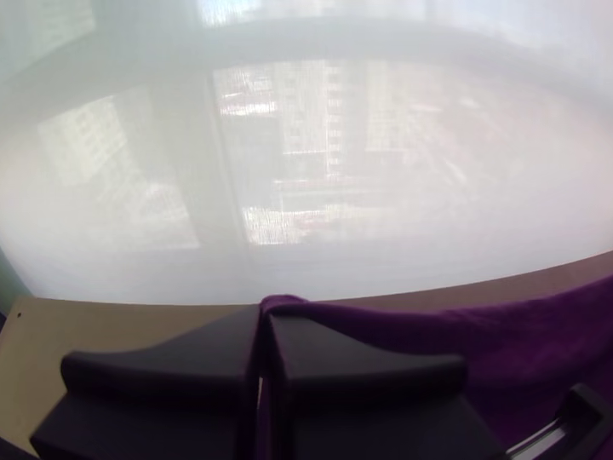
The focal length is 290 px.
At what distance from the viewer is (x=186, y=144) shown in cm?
34.6

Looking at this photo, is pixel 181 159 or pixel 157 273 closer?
pixel 181 159

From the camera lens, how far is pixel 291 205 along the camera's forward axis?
0.421 m

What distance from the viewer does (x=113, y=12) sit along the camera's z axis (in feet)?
0.722

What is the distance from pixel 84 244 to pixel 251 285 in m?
0.336

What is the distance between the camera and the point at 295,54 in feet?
0.961

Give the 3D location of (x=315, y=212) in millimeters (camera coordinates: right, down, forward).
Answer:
(13, -26, 431)

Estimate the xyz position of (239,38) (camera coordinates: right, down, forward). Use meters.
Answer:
(-0.067, -0.216, 0.273)

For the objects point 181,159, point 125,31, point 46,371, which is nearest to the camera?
point 46,371

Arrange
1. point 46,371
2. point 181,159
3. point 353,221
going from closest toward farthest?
point 46,371
point 181,159
point 353,221

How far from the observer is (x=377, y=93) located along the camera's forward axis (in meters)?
0.326

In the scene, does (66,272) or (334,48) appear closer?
(334,48)

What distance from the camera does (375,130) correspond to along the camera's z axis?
0.357 metres

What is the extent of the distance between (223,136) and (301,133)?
0.099m

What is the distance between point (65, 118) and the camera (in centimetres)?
29.0

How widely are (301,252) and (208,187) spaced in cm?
18.5

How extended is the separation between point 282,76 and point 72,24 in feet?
0.956

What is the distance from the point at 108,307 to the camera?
210 mm

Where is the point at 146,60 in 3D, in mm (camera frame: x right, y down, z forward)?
(-182, -207, 271)

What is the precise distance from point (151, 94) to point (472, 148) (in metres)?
0.447

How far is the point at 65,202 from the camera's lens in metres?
0.375

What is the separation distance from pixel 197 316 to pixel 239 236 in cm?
25.1

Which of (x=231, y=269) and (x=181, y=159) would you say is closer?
(x=181, y=159)
